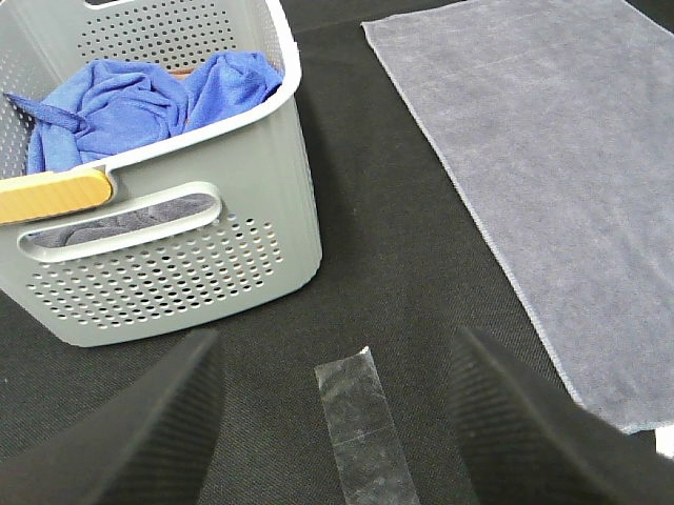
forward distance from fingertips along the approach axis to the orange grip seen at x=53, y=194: 169 mm
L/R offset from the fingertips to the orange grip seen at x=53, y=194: left by 148 mm
